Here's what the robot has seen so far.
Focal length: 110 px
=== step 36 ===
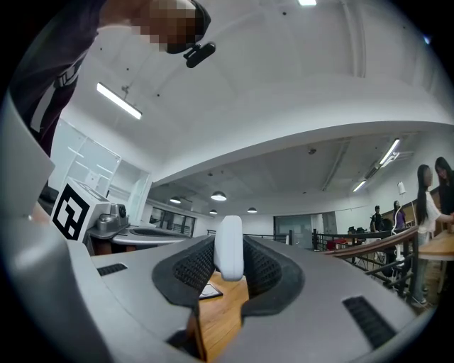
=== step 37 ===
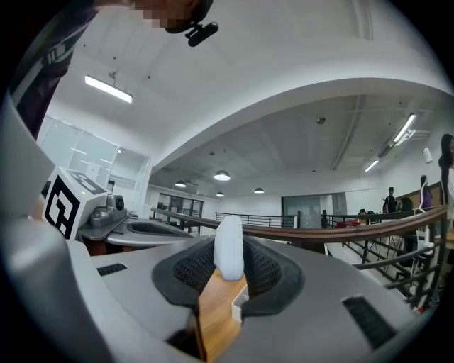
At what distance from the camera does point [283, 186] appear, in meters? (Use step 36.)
6.0 metres
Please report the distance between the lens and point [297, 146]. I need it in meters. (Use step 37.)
4.1 metres
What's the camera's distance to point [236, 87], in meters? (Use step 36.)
2.3 metres
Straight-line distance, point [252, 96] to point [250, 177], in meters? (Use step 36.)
3.8 metres
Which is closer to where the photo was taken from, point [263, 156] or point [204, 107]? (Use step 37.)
point [204, 107]
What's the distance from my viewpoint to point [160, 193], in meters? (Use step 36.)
6.7 metres
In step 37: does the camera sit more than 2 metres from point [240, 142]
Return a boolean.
true
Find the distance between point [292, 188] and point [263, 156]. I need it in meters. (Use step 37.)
3.1 metres
